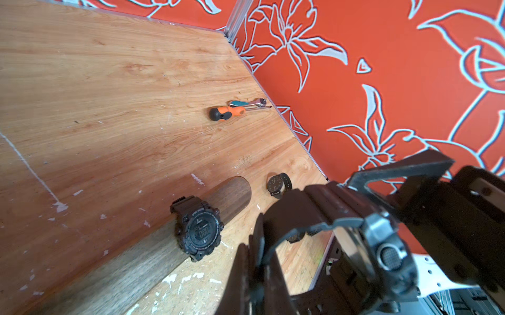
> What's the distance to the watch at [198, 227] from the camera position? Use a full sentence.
From the lens, the watch at [198, 227] is about 202 mm away.
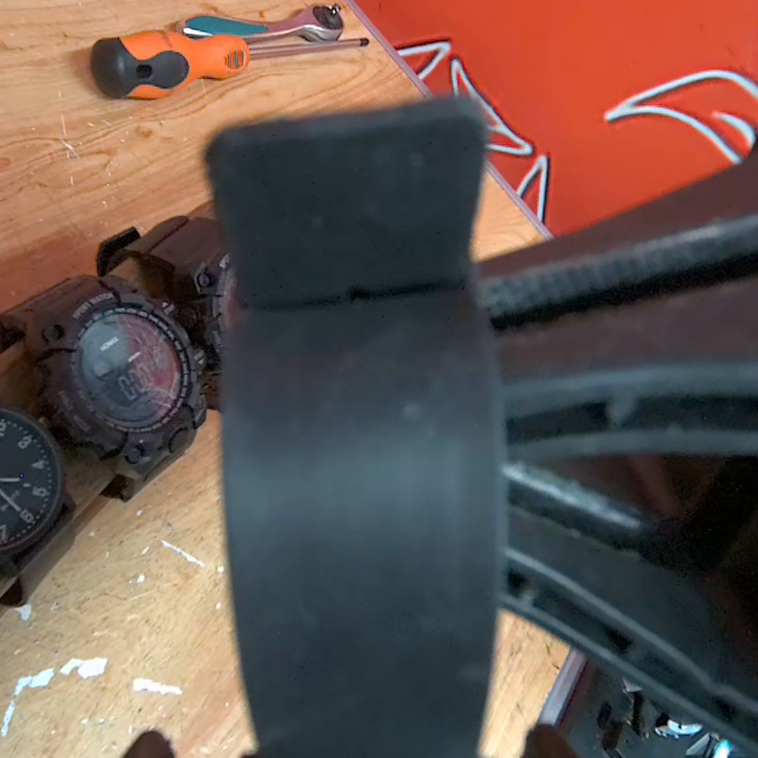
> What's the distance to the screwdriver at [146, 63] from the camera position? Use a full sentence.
From the lens, the screwdriver at [146, 63] is about 369 mm away.
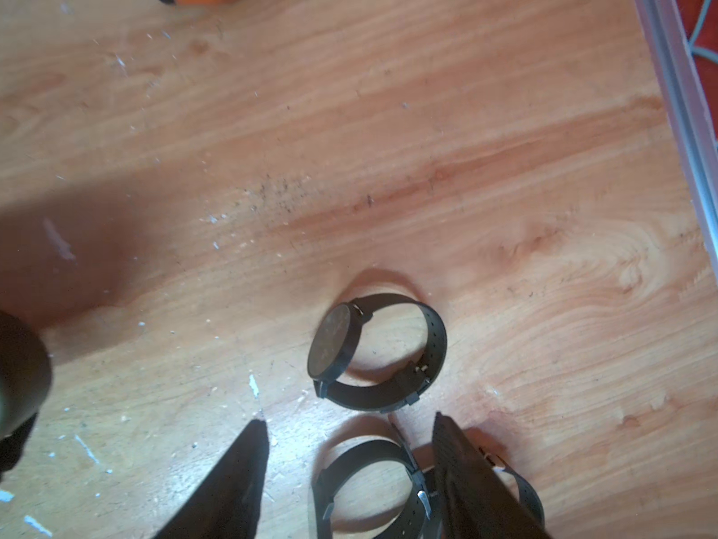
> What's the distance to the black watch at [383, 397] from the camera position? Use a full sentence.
From the lens, the black watch at [383, 397] is about 168 mm away.
